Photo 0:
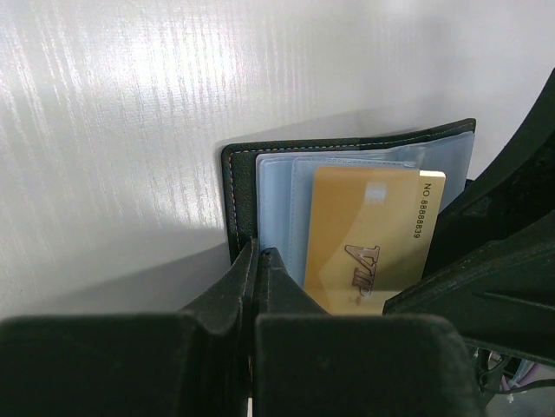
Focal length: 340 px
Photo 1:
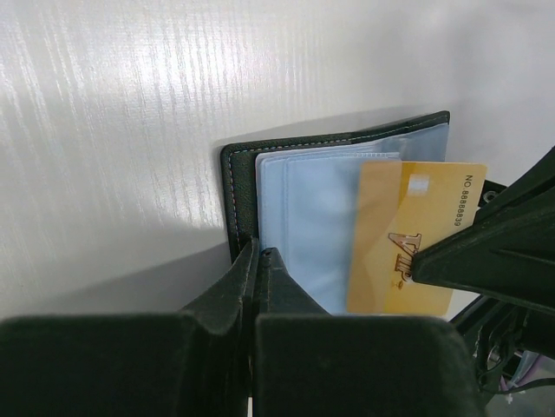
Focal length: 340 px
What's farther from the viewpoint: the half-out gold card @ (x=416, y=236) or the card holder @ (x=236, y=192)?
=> the half-out gold card
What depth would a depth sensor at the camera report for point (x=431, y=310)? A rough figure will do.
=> roughly 171 mm
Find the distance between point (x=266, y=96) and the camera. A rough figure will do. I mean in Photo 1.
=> roughly 145 mm
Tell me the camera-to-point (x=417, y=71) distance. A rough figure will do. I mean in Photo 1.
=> roughly 206 mm
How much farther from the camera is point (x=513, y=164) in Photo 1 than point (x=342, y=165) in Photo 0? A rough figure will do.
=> 195 mm
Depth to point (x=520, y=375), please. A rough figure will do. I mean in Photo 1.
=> roughly 463 mm
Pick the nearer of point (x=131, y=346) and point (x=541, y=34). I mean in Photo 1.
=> point (x=131, y=346)
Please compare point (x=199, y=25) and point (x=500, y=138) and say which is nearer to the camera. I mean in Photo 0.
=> point (x=199, y=25)
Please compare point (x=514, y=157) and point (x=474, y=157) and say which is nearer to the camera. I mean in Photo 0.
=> point (x=514, y=157)
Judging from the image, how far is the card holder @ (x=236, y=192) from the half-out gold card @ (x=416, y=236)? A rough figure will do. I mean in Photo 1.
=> roughly 89 mm
